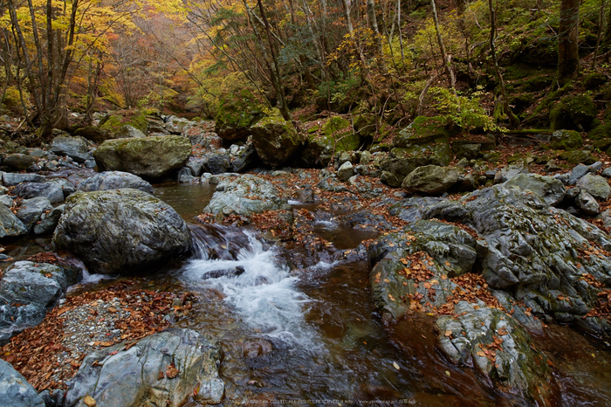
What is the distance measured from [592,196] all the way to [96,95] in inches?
1104

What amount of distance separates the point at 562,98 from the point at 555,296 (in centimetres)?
776

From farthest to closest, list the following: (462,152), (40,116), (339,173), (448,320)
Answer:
1. (40,116)
2. (339,173)
3. (462,152)
4. (448,320)

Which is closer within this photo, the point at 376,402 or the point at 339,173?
the point at 376,402

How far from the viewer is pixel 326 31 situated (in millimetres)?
17031

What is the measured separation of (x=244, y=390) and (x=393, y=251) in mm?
3436

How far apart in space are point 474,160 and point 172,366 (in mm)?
10062

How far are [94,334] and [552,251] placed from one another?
7.20 m

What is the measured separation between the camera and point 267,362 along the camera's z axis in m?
3.65

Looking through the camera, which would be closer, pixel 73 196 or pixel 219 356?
pixel 219 356

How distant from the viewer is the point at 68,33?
13859mm

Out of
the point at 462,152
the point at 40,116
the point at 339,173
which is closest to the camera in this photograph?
the point at 462,152

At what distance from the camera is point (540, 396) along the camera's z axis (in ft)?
10.4

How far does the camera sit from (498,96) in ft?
34.7

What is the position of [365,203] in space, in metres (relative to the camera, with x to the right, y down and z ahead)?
(2.07, 0.02, 9.59)

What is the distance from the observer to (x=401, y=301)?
14.9 ft

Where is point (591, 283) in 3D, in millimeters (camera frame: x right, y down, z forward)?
(4633, 1294, 4480)

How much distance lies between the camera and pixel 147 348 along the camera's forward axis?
3.24m

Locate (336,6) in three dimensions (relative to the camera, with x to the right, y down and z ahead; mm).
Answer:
(1951, -12393, 17406)

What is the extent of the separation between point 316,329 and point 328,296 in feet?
2.97

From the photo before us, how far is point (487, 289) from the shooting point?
15.6 feet

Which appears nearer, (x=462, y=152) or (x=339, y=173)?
(x=462, y=152)

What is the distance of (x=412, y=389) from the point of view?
329 centimetres
